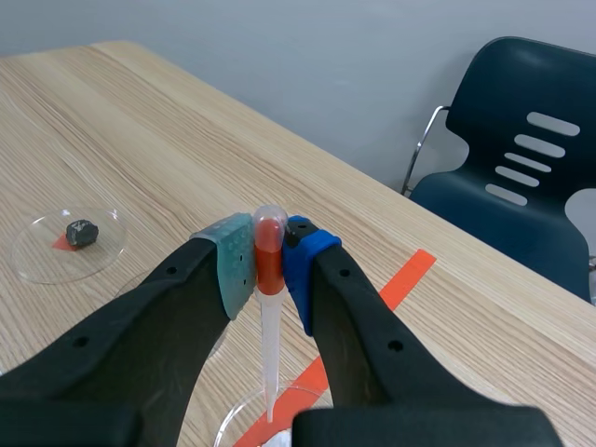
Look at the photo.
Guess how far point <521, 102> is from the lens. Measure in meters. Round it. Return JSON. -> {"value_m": 0.79}
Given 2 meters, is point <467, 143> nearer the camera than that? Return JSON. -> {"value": true}
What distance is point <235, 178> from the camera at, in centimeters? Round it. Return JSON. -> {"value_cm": 42}
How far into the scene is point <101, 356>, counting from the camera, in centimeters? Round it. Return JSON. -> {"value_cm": 5}
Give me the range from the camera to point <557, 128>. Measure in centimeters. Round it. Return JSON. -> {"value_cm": 79}
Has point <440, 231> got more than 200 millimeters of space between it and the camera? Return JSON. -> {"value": true}
